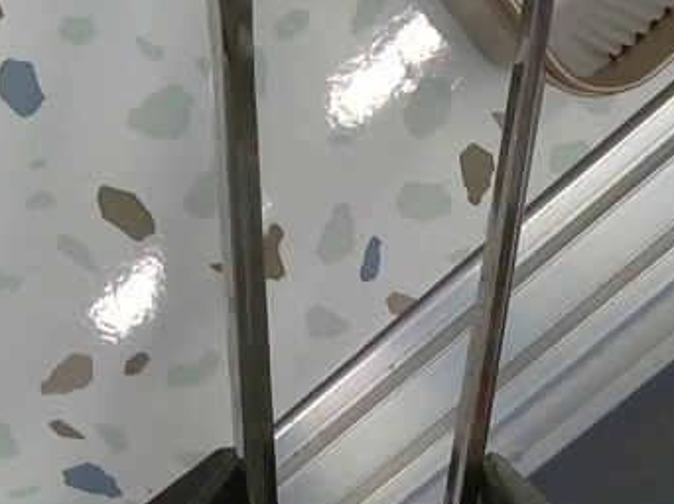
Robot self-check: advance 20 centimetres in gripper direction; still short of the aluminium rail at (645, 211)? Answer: No
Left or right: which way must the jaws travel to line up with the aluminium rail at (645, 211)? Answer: right
